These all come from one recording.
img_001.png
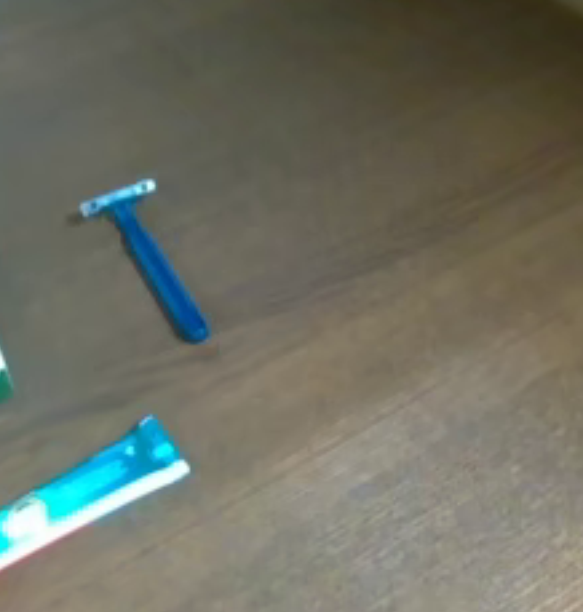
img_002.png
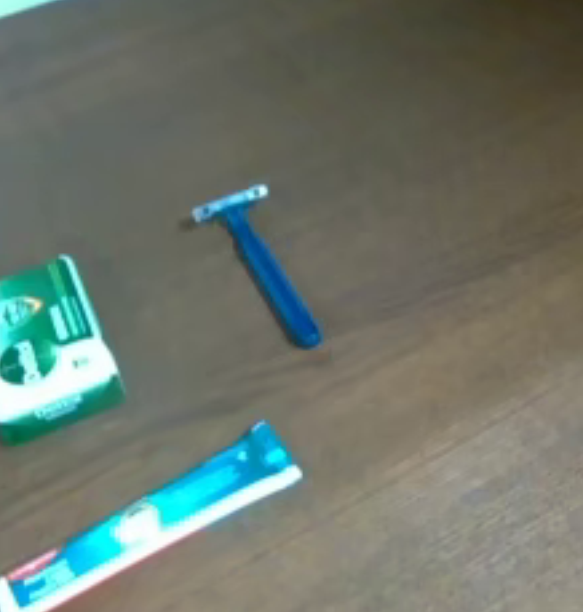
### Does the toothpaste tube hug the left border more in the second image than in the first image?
no

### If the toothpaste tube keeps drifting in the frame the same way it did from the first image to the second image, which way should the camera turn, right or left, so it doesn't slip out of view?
right

